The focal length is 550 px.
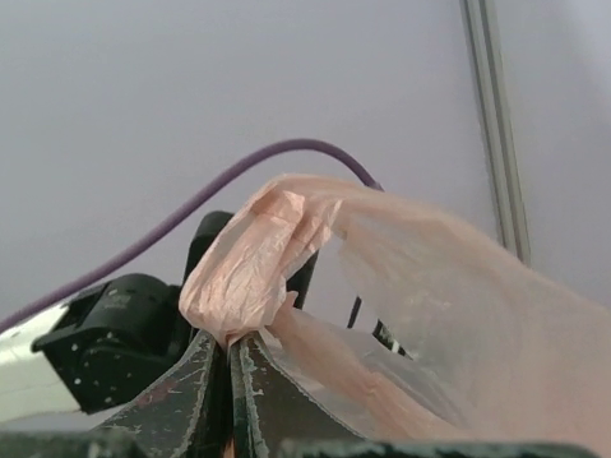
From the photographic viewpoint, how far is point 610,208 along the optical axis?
0.743m

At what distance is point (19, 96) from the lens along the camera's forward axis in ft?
2.068

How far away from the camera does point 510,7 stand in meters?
0.769

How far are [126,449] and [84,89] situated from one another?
69.4cm

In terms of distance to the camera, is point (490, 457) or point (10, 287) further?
point (10, 287)

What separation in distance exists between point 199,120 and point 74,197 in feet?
0.621

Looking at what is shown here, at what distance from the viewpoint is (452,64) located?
81.4 centimetres

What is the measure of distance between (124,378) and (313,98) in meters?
0.529

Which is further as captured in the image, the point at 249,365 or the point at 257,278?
the point at 257,278

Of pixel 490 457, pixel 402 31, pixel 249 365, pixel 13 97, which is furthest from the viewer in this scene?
pixel 402 31

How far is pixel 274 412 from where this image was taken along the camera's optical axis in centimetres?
8.3

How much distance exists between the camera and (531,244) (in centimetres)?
91.5

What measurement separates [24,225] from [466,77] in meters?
0.643

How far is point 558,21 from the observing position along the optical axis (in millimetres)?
710

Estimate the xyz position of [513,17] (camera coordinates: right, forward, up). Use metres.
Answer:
(0.273, 0.774, 0.280)

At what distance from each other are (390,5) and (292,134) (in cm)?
21.2

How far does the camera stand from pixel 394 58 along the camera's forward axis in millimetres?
781

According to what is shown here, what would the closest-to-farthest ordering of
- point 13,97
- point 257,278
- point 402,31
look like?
point 257,278 → point 13,97 → point 402,31

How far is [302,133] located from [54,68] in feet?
1.076

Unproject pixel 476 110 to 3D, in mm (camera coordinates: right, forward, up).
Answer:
(248, 848, 173)

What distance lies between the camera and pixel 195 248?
30.1 centimetres

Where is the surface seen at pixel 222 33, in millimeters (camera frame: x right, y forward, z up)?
(-105, 693, 244)
